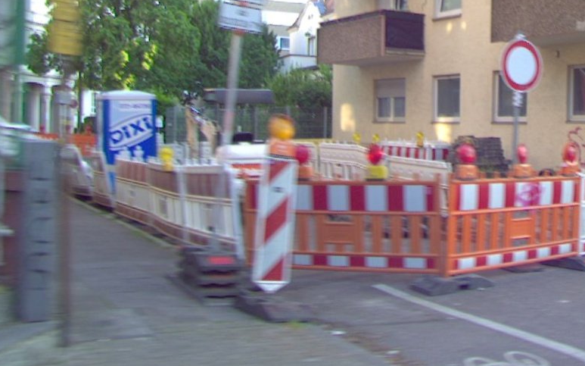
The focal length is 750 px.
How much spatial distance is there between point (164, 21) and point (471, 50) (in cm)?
3197

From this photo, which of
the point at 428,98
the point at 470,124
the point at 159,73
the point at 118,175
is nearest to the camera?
the point at 118,175

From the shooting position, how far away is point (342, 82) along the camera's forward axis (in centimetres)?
2473

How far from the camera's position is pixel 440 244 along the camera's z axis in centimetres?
981

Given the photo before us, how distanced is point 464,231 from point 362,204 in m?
3.59

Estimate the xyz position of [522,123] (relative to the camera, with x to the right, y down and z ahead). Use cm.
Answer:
(549, -133, 1730)

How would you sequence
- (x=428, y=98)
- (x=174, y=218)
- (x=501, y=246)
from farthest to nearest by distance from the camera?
(x=428, y=98) > (x=174, y=218) > (x=501, y=246)

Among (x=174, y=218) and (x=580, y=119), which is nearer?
(x=174, y=218)

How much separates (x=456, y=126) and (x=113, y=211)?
9489 millimetres

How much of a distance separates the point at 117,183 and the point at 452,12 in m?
10.1

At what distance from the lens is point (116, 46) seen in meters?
46.9

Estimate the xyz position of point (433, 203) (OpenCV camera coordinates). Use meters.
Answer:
(1.39, 0.20, 7.33)

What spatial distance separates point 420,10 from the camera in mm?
20393

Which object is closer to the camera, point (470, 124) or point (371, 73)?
point (470, 124)

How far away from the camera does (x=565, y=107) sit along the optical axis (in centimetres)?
1604

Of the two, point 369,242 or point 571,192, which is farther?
point 369,242

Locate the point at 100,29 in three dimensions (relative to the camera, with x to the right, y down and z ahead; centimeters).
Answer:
(-1120, -885, 4701)

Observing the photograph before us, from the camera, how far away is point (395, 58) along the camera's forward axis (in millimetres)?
21925

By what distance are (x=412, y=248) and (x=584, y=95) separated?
847 cm

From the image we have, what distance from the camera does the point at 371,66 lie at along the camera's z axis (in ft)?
75.9

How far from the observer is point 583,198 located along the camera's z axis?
8351 mm

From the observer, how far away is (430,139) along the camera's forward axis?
1930 cm

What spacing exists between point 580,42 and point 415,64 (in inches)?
245
